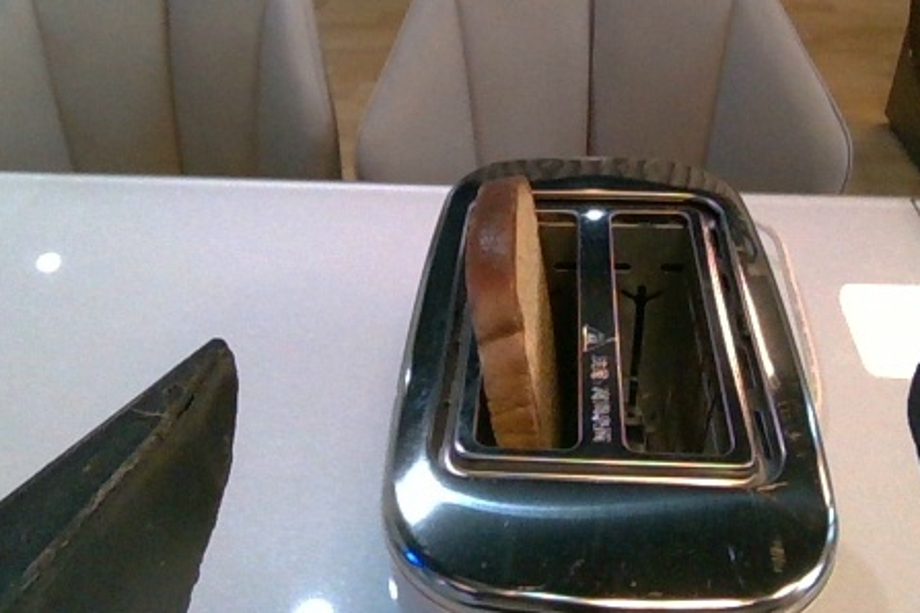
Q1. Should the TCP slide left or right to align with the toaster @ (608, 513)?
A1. Right.

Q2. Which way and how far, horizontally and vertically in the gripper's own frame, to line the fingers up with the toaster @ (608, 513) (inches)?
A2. The gripper should go 0.9 inches right and 5.6 inches down.

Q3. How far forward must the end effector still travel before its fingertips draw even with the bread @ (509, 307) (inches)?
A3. Estimated 5.9 inches.

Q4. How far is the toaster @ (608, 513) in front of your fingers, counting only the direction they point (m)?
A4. The toaster @ (608, 513): 0.093 meters.

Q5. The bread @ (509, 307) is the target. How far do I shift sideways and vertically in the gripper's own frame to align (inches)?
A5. To line the gripper up with the bread @ (509, 307) in its own frame, it should move 0.3 inches left and 4.3 inches down.

